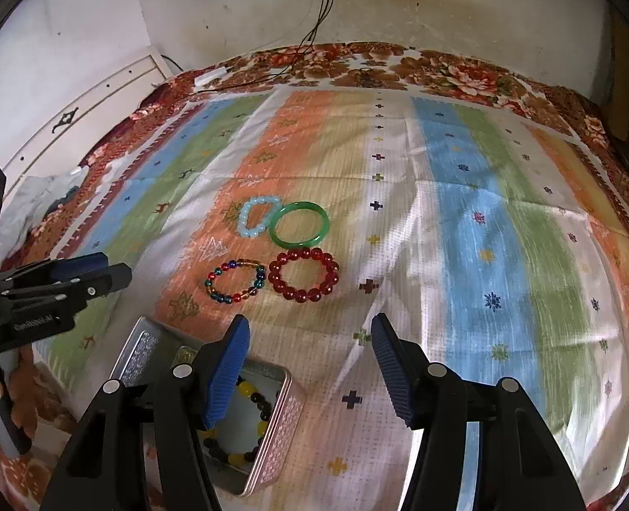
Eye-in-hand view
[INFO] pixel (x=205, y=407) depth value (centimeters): 6.3
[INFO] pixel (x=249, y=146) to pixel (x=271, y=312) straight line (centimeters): 34.4
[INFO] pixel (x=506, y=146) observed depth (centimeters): 40.0
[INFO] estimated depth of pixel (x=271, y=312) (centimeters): 24.4
